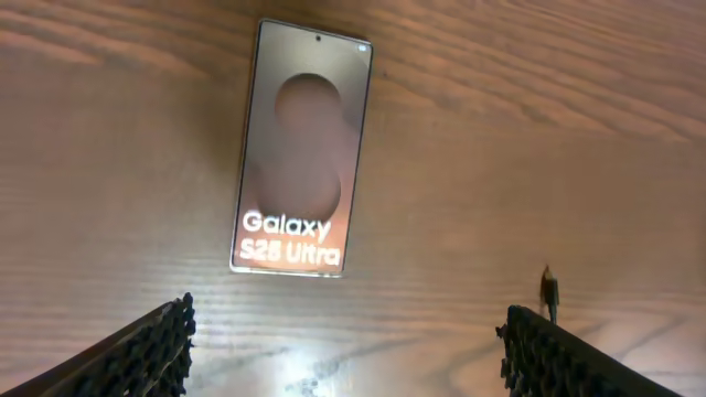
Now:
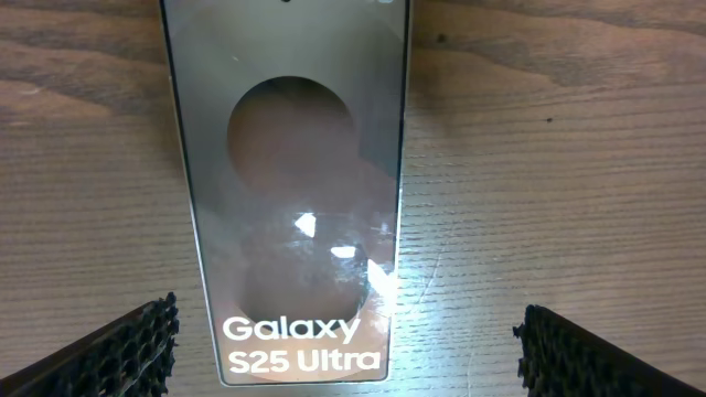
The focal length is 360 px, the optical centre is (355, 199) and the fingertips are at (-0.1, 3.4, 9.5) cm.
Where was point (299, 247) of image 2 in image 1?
[303, 169]
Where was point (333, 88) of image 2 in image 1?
[334, 84]
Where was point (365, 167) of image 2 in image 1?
[344, 129]
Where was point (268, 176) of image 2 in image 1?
[294, 123]
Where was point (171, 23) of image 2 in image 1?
[261, 37]
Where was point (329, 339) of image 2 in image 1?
[309, 236]
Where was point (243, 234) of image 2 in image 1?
[272, 156]
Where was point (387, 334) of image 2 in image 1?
[345, 237]
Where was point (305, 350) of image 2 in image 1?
[292, 244]
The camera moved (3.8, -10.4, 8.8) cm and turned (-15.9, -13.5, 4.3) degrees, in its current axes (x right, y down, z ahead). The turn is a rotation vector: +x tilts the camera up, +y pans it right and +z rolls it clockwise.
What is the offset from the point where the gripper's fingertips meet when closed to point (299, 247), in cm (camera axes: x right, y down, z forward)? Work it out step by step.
In image 1: (303, 169)
Lens distortion: small
With the camera's turn undone = (303, 169) rotated by (15.9, 13.5, -4.3) degrees = (382, 65)
Disparity in y = 65 - 247 = -182 px
Pixels from centre = 65 - 199 = -134 px
Depth = (focal length * move down - pixels from centre * move ahead) / disparity = (360 * (-10.4) - (-134) * 8.8) / (-182) = (-3744 - (-1179.2)) / (-182) = -2564.8 / (-182) = 14.1 cm
Right of the camera = (x - centre x) * depth / focal length = (299 - 355) * 14.1 / 360 = -2.2 cm
Down from the camera = (y - centre y) * depth / focal length = (247 - 199) * 14.1 / 360 = 1.9 cm
From the fingertips = (right, down, depth) - fingertips = (-2.2, 1.9, 14.1) - (-0.1, 3.4, 9.5) = (-2.1, -1.5, 4.6) cm
Between the fingers? no
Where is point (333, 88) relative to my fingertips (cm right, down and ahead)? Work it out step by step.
In image 1: (334, 84)
Lens distortion: small
With the camera's turn undone = (334, 84) rotated by (15.9, 13.5, -4.3) degrees = (409, -44)
Disparity in y = -44 - 88 = -132 px
Pixels from centre = -44 - 199 = -243 px
Depth = (focal length * move down - pixels from centre * move ahead) / disparity = (360 * (-10.4) - (-243) * 8.8) / (-132) = (-3744 - (-2138.4)) / (-132) = -1605.6 / (-132) = 12.2 cm
Right of the camera = (x - centre x) * depth / focal length = (333 - 355) * 12.2 / 360 = -0.7 cm
Down from the camera = (y - centre y) * depth / focal length = (88 - 199) * 12.2 / 360 = -3.8 cm
From the fingertips = (right, down, depth) - fingertips = (-0.7, -3.8, 12.2) - (-0.1, 3.4, 9.5) = (-0.6, -7.2, 2.7) cm
Between the fingers? no
